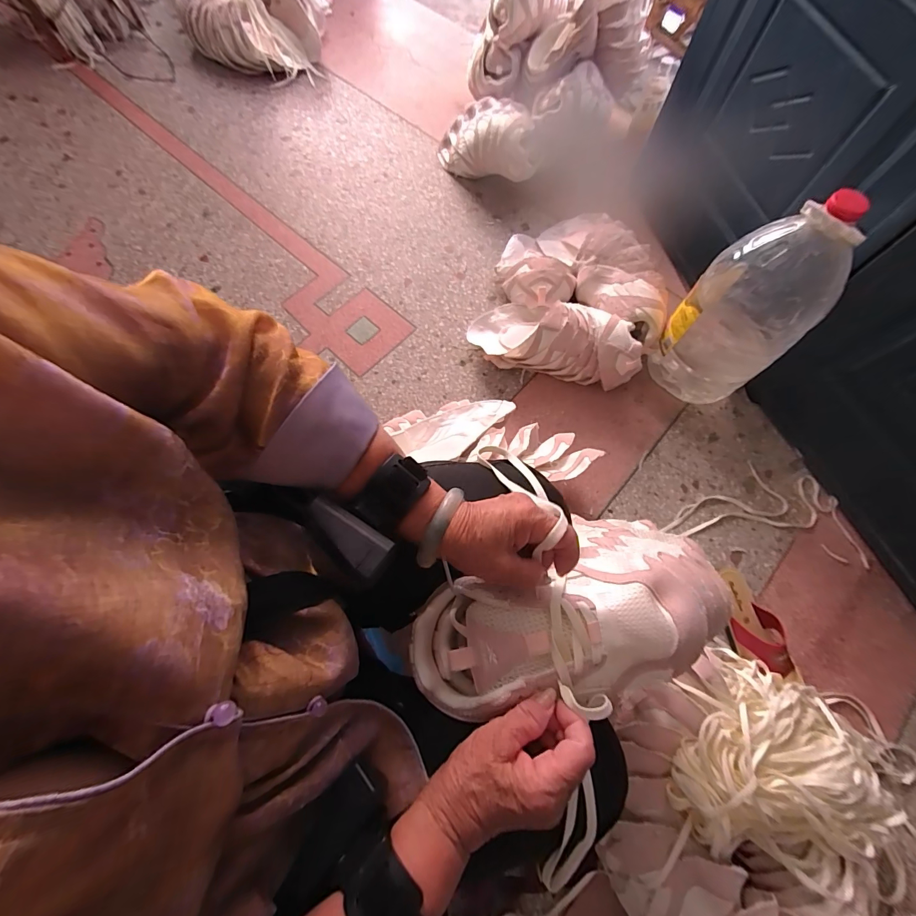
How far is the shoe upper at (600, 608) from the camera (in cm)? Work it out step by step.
Edge pixels: (429, 700), (707, 557)
True size ≈ 26.3 cm
Size in pixels = sqrt((707 - 429)^2 + (700 - 557)^2) = 313 px
Focal length ≈ 390 px
Depth = focal length * true size / size in pixels = 390 * 26.3 / 313 = 32.8 cm
